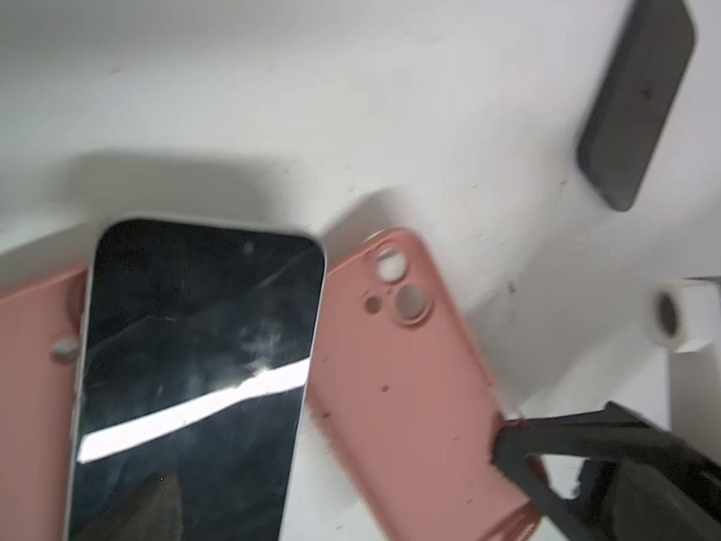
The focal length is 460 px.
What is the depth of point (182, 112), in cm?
15.7
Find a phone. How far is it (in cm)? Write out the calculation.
Position in the image: (204, 297)
Edge pixels: (75, 418), (293, 448)
Size in pixels = √((293 − 75)² + (448 − 418)²) = 220 px
True size ≈ 6.9 cm
Distance = focal length × true size / size in pixels = 460 × 6.9 / 220 = 14.4 cm
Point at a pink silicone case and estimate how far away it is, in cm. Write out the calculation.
Position in the image: (400, 383)
Edge pixels: (343, 465), (493, 385)
Size in pixels = √((493 − 343)² + (465 − 385)²) = 170 px
True size ≈ 7.8 cm
Distance = focal length × true size / size in pixels = 460 × 7.8 / 170 = 21.1 cm
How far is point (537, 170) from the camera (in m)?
0.28
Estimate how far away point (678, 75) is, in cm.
35.1
